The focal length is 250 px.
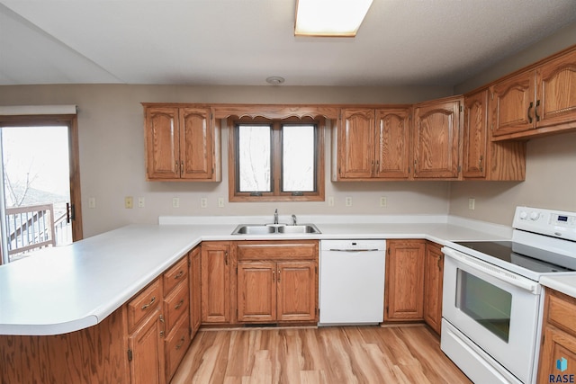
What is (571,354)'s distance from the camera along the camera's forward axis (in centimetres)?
115

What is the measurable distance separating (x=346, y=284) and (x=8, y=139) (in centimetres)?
395

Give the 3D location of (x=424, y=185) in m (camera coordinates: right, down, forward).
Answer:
(1.56, -0.07, 2.83)

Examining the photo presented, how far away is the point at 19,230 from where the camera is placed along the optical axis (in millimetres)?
3215

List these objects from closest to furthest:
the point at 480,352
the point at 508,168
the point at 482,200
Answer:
the point at 480,352 → the point at 508,168 → the point at 482,200

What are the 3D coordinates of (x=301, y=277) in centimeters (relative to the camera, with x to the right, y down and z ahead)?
(13, 78, 226)

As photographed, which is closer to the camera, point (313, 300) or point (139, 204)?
point (313, 300)

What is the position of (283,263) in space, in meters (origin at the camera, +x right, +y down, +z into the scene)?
(-0.04, 0.65, 2.24)

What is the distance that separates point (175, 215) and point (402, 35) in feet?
8.72

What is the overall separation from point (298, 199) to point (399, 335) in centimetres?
160

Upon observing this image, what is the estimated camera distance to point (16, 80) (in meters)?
2.55

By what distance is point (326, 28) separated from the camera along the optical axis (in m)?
1.50

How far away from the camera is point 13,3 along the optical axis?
1.42 m

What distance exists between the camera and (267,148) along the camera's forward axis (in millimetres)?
2832

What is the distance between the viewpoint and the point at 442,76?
2.51 metres

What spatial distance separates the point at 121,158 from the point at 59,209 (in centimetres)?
118

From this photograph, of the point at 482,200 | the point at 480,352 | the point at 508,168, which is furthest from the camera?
the point at 482,200

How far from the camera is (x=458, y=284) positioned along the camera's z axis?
6.11 ft

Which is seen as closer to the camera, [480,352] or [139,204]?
[480,352]

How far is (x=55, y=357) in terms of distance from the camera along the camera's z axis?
110 cm

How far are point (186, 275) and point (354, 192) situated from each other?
1899 mm

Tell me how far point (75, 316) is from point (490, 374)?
7.33ft

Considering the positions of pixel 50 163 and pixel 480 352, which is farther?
pixel 50 163
